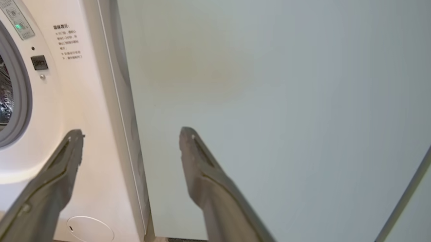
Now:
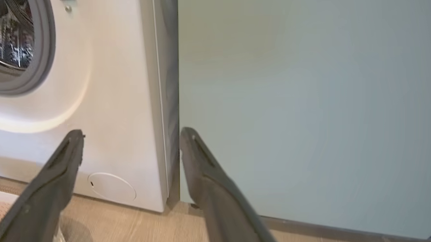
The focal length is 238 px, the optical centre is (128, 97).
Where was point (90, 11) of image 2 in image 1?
[60, 79]
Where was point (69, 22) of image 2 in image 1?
[43, 86]
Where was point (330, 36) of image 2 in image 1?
[243, 90]
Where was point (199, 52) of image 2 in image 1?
[150, 107]
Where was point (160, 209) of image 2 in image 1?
out of view
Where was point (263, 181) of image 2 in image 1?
hidden
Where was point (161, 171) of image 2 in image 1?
[134, 209]
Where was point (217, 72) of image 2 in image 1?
[166, 121]
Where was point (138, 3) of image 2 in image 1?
[98, 73]
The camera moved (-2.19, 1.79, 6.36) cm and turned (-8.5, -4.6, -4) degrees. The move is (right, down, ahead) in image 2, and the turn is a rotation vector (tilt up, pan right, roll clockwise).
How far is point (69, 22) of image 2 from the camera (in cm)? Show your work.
In image 1: (43, 86)
Lens distortion: small
With the camera's turn undone = (43, 86) rotated by (8.5, 4.6, 4) degrees = (65, 46)
Shift in y = 46 − 22 = 24 px
Pixels from centre = 46 − 97 = -51 px
Depth = (focal length × move down − pixels from centre × move ahead) ÷ shift = (238 × 1.79 − (-51) × 6.36) ÷ 24 = (426.02 − (-324.36)) ÷ 24 = 750.38 ÷ 24 = 31.3 cm
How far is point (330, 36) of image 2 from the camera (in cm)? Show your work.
In image 1: (243, 90)
Lens distortion: too large to triangulate
Estimated depth ≈ 21.9 cm
